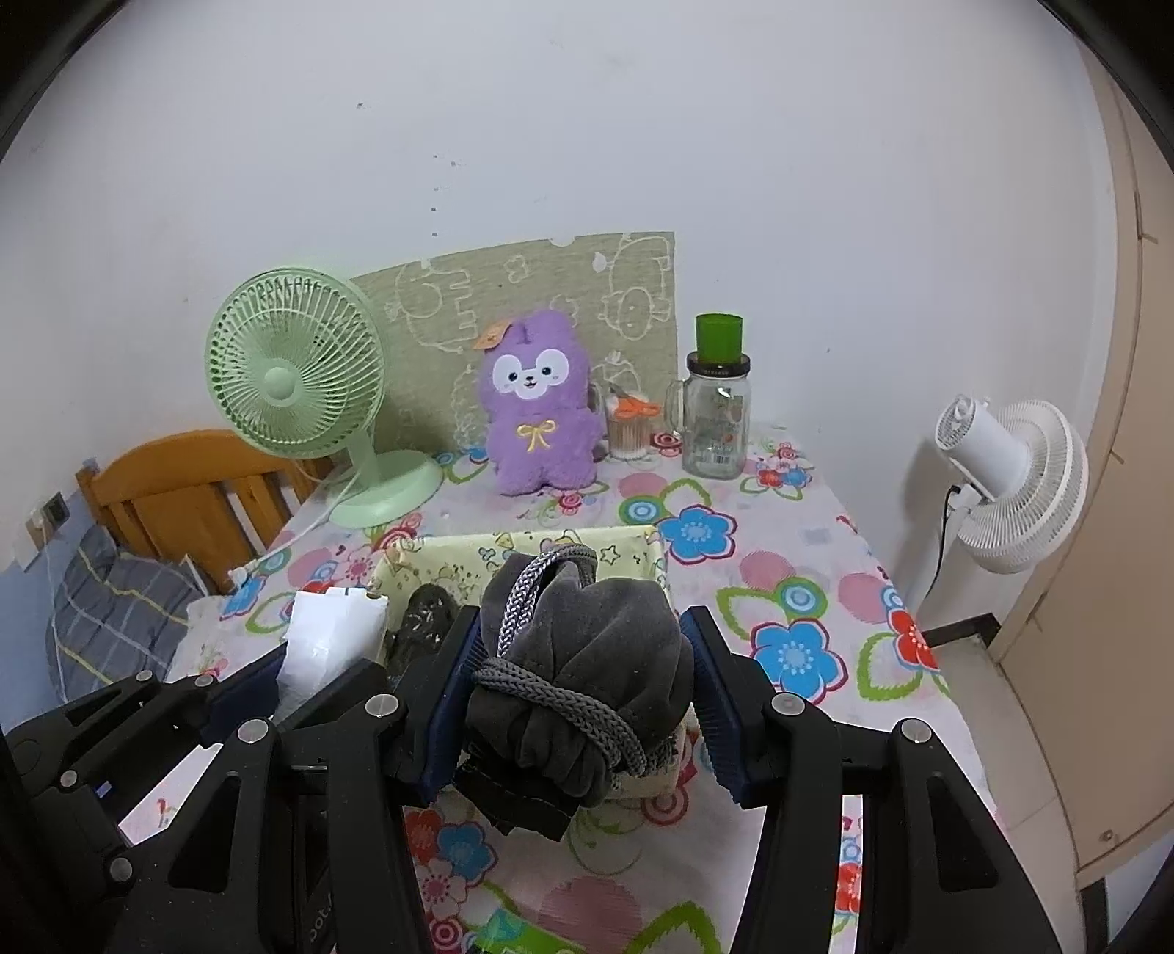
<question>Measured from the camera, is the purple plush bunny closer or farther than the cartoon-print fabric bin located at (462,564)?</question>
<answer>farther</answer>
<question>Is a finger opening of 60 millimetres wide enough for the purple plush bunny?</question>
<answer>no</answer>
